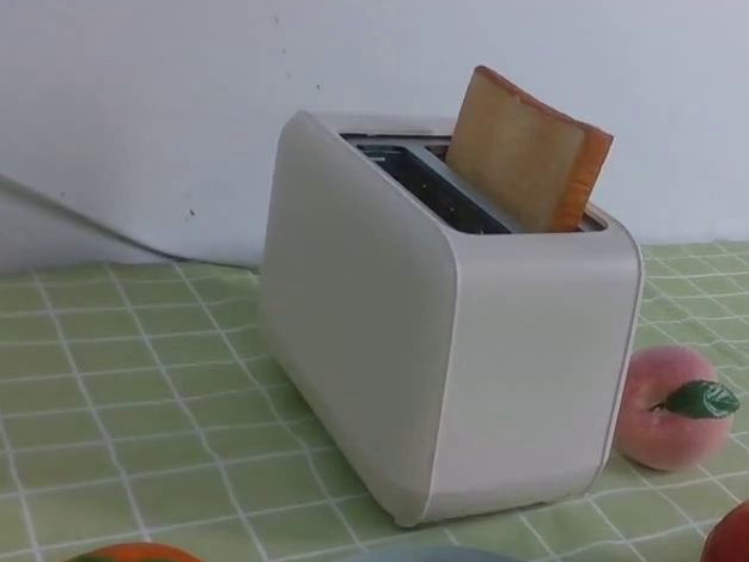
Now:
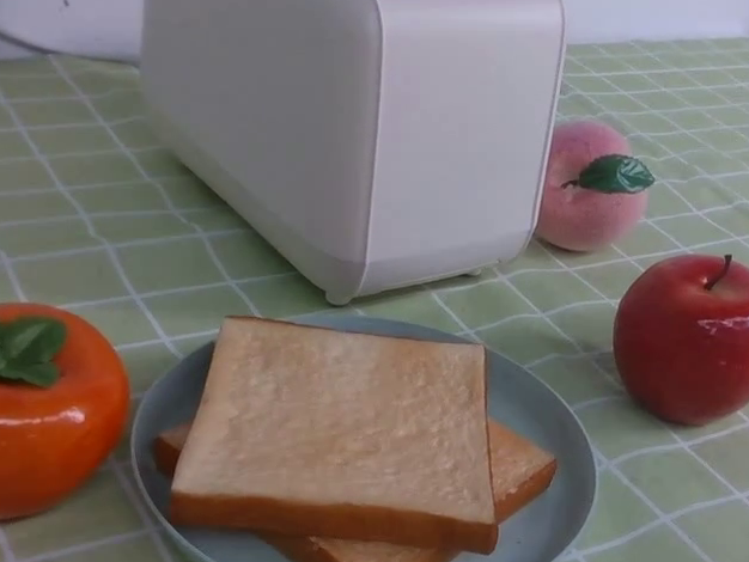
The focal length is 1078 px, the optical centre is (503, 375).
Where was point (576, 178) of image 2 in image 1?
[663, 402]
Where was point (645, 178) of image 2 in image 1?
[730, 403]
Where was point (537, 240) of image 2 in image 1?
[624, 459]
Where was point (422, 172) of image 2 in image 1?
[519, 410]
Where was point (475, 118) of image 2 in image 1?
[571, 361]
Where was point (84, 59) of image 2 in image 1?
[203, 263]
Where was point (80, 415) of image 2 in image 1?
out of view
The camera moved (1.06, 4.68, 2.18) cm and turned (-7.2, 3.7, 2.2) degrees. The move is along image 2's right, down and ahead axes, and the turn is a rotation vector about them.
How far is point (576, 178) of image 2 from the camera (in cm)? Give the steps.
Match in image 1: (663, 402)
Lens distortion: small
With the camera's turn undone = (663, 402) rotated by (7.2, -3.7, -2.2) degrees = (591, 262)
Parallax in y = 262 − 178 = 84 px
Pixels from centre = 262 − 375 = -113 px
Depth = (focal length × move down − pixels from centre × move ahead) ÷ parallax = (1078 × 4.68 − (-113) × 2.18) ÷ 84 = (5045.04 − (-246.34)) ÷ 84 = 5291.38 ÷ 84 = 63.0 cm
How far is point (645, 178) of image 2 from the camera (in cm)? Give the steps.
Match in image 1: (730, 403)
Lens distortion: small
With the camera's turn undone = (730, 403) rotated by (7.2, -3.7, -2.2) degrees = (657, 260)
Parallax in y = 260 − 178 = 82 px
Pixels from centre = 260 − 375 = -115 px
Depth = (focal length × move down − pixels from centre × move ahead) ÷ parallax = (1078 × 4.68 − (-115) × 2.18) ÷ 82 = (5045.04 − (-250.7)) ÷ 82 = 5295.74 ÷ 82 = 64.6 cm
